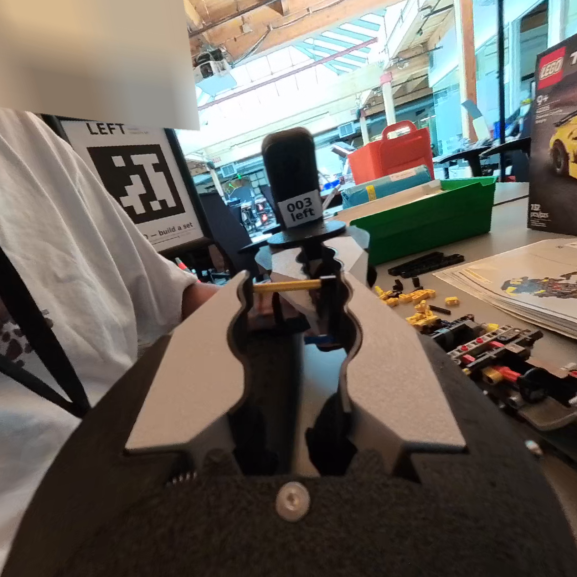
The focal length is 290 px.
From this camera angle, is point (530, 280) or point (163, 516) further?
point (530, 280)

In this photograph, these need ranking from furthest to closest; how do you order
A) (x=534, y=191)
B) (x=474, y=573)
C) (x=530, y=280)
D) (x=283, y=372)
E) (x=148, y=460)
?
(x=534, y=191) → (x=530, y=280) → (x=283, y=372) → (x=148, y=460) → (x=474, y=573)

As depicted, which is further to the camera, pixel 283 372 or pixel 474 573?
pixel 283 372

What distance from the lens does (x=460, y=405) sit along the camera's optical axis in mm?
67

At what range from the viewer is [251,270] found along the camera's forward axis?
59.51 inches

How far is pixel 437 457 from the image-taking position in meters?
0.06

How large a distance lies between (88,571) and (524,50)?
715.9 centimetres

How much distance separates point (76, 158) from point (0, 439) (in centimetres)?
28.8

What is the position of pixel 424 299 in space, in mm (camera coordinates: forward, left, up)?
(389, -189, -17)

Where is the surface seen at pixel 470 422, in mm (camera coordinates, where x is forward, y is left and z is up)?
(63, -42, -31)

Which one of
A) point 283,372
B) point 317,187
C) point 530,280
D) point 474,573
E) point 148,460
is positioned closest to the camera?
point 474,573

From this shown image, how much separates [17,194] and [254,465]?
0.965 feet

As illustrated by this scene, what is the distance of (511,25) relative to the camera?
469.8 cm

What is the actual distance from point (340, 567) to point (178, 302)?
1.382 feet

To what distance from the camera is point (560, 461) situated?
0.15m

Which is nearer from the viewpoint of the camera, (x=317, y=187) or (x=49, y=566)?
(x=49, y=566)

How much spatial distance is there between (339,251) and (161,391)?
155mm

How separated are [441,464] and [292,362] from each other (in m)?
0.27

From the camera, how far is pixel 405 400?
6.9 centimetres

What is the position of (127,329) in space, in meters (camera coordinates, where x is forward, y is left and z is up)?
(0.320, 0.175, -0.046)

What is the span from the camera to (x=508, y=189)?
85.4 centimetres

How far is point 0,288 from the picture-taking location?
216 millimetres

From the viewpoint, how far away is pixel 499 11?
2.19m
